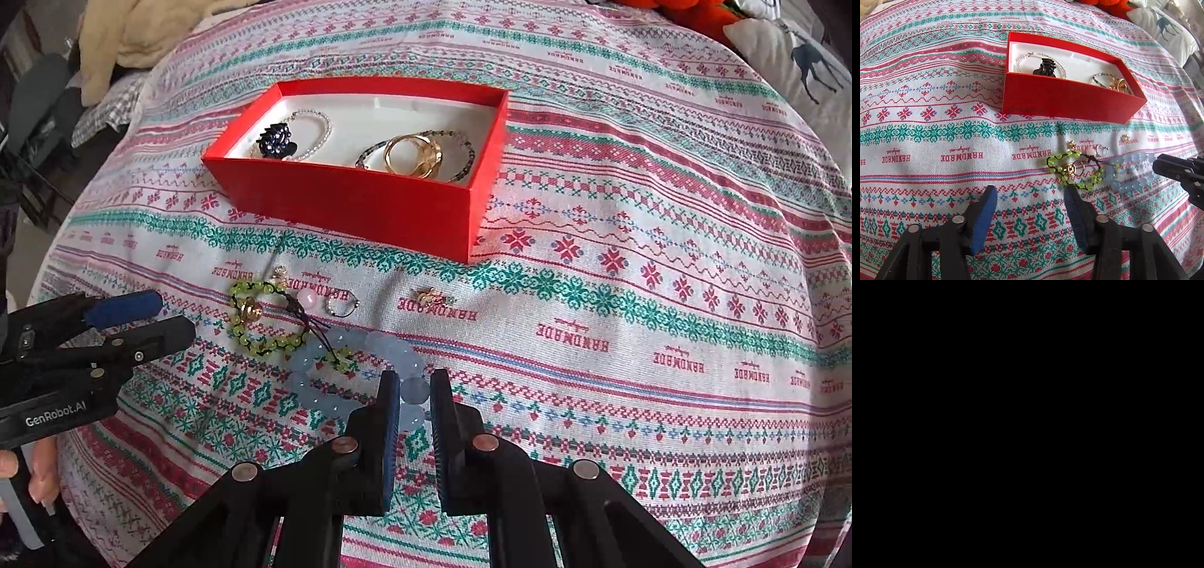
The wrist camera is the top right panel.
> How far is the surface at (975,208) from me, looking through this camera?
The surface at (975,208) sits about 3.7 inches away.
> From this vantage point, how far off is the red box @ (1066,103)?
It's about 6.5 inches away.
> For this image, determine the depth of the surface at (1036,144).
The surface at (1036,144) sits about 6.6 inches away.
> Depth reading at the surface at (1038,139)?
It's roughly 6.6 inches from the lens.
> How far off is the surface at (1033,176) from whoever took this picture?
I'd say 5.9 inches.
